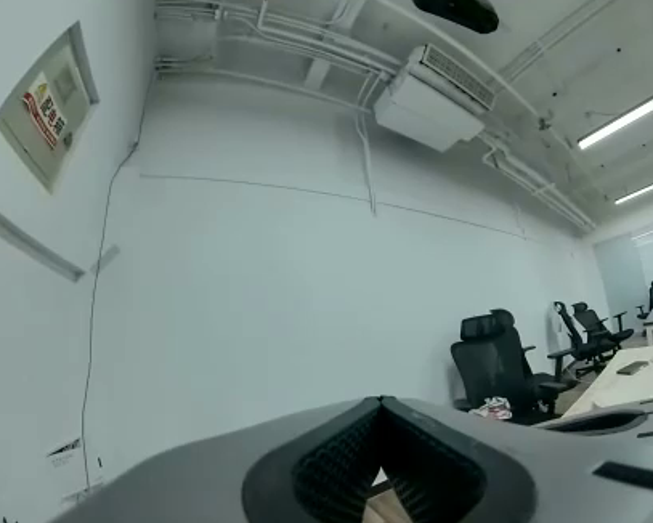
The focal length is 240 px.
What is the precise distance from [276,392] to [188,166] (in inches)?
55.12

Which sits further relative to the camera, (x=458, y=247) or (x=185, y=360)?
(x=458, y=247)

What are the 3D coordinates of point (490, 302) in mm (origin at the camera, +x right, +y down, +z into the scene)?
(1548, 378, 1960)

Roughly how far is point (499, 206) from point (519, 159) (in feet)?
2.101

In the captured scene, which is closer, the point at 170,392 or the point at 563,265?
the point at 170,392

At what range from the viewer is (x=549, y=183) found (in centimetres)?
229.7

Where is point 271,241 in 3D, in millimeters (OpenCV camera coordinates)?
(-321, -119, 1450)

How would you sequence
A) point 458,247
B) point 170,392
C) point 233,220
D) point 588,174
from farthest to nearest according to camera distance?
point 588,174 → point 458,247 → point 233,220 → point 170,392

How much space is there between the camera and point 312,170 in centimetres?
169.4

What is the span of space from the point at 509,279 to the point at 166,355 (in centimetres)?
300.8

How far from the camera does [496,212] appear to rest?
247.4 centimetres

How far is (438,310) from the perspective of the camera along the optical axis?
67.54 inches

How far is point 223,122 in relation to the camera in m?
1.564

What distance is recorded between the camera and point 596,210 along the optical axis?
11.476 feet

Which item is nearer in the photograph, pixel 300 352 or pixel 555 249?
pixel 300 352

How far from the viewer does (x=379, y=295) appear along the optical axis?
5.174 feet

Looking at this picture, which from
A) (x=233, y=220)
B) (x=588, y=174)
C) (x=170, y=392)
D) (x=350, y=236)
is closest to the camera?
(x=170, y=392)

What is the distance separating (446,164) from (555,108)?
184.6cm

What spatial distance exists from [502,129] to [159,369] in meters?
3.600

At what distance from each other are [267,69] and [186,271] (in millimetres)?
1657

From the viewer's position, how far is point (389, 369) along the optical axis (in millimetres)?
1431

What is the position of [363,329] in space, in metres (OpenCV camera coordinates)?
(0.223, 0.426, 1.462)

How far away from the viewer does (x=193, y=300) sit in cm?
120.9
